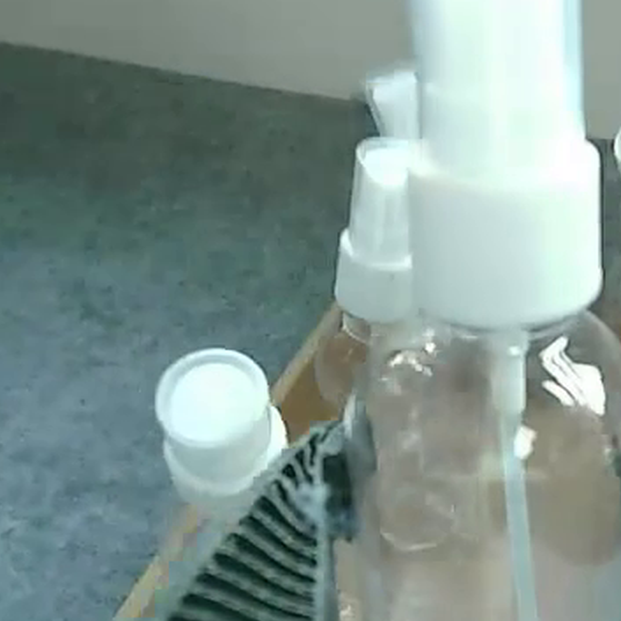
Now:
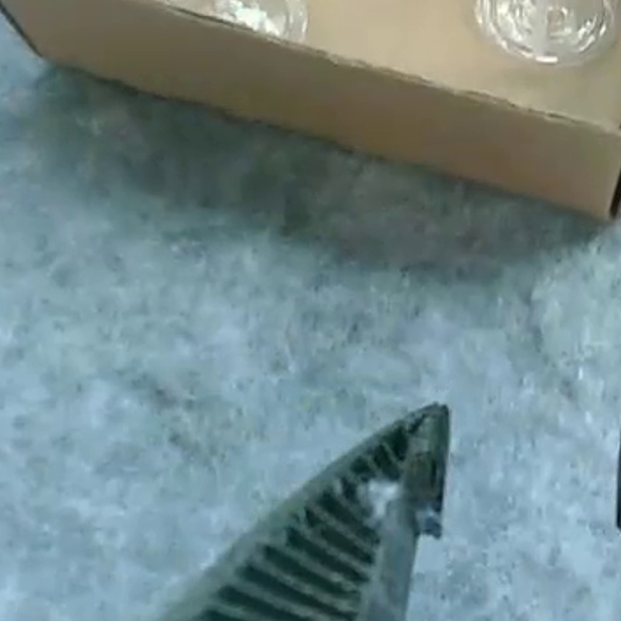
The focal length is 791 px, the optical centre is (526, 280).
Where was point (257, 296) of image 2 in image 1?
out of view
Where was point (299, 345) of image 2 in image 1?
out of view
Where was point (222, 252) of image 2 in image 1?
out of view
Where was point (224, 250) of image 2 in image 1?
out of view
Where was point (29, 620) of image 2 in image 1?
out of view
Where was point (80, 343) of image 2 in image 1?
out of view
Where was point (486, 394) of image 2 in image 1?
out of view
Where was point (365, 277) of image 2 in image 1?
out of view
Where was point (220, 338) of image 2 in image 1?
out of view
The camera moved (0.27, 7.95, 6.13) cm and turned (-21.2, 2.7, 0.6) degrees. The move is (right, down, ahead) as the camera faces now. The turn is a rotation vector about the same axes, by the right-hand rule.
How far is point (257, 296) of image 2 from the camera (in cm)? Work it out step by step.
In image 1: out of view, so can't triangulate
Depth by eye ~ 17.4 cm
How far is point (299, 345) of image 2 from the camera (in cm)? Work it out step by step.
In image 1: out of view, so can't triangulate
Depth by eye ~ 17.0 cm
